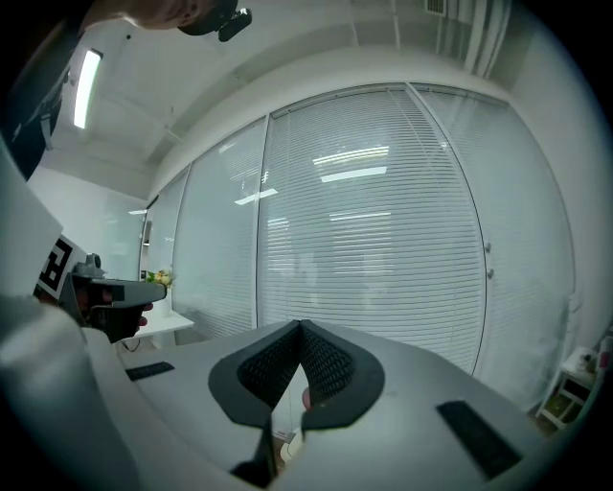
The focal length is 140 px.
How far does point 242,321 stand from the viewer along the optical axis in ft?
2.211

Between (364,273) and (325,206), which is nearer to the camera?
(364,273)

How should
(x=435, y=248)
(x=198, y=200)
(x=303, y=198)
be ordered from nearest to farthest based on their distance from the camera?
(x=435, y=248), (x=303, y=198), (x=198, y=200)

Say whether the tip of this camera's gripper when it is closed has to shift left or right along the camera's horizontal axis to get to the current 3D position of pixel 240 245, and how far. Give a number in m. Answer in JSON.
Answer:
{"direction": "left", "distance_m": 0.341}

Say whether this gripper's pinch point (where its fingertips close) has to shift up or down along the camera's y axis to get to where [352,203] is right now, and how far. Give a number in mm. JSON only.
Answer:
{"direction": "up", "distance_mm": 219}

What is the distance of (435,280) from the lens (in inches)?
16.22

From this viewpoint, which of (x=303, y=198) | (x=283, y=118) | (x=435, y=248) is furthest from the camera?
(x=283, y=118)

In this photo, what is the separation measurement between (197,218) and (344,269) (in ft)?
3.333

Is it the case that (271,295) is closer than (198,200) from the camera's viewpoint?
Yes

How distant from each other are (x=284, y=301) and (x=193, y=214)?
92.1 centimetres

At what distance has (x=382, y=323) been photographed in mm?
464

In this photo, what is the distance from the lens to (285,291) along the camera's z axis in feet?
2.030

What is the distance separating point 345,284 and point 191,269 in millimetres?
1010

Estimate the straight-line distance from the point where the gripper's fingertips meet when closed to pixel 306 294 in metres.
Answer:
0.503

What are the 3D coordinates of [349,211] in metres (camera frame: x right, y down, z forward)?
(0.168, -0.134, 0.559)

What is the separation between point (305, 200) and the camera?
63.2cm

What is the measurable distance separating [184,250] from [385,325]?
1.313 meters

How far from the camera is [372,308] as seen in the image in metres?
0.486

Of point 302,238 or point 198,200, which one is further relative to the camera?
point 198,200

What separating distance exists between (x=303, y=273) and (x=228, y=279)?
1.441ft

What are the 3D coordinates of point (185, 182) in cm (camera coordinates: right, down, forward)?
(-106.6, -54.4, 98.7)

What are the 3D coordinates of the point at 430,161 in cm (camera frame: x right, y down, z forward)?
(51.6, -34.9, 44.7)

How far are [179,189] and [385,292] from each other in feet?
5.597

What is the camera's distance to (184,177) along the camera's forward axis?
3.371 ft

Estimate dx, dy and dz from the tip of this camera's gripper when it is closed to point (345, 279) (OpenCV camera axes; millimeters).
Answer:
(153, 80, 430)

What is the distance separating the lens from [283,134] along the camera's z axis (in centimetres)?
73.0

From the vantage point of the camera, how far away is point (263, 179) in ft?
2.382
